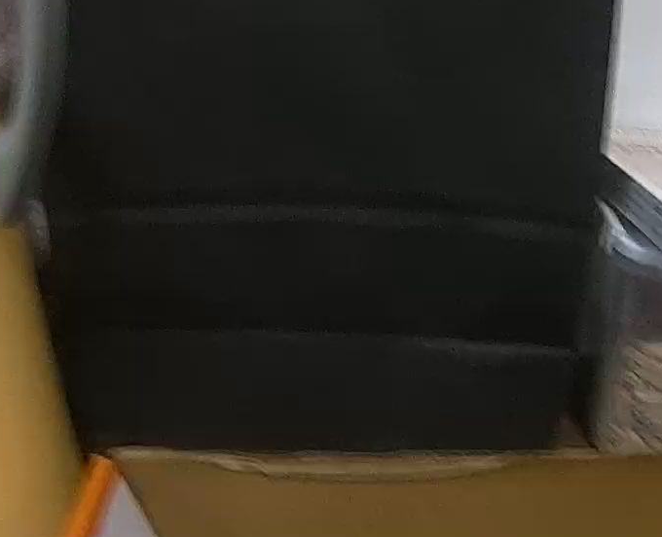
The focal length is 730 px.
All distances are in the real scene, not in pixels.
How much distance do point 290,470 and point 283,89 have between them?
0.520 ft

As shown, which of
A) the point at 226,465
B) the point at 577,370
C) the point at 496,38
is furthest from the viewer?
the point at 577,370

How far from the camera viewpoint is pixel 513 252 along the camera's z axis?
0.317 meters

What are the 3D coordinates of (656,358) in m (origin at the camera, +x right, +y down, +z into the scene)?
(0.154, 0.038, 0.320)

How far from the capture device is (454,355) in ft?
1.112

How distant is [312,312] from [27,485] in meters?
0.151

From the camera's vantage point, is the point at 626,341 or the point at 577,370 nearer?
the point at 626,341

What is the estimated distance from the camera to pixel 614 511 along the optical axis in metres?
0.255

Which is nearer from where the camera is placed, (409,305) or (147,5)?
(147,5)

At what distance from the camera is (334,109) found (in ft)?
1.004

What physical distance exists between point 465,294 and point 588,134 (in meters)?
0.092

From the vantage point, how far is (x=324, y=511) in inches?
10.10

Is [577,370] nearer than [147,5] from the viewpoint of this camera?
No

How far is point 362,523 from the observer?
25.9 centimetres

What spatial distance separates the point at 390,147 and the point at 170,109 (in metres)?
0.097

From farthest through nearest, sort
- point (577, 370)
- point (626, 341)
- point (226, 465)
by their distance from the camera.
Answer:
point (577, 370), point (626, 341), point (226, 465)

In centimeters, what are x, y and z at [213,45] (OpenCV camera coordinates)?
(-5.0, -9.7, 30.1)

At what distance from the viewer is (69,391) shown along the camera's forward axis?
0.364 m

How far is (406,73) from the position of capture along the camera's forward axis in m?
0.296

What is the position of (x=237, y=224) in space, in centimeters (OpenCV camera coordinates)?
(-4.2, -2.1, 32.8)

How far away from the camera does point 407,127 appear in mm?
304

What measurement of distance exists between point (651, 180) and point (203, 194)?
19.9 centimetres

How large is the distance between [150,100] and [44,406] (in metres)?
0.138
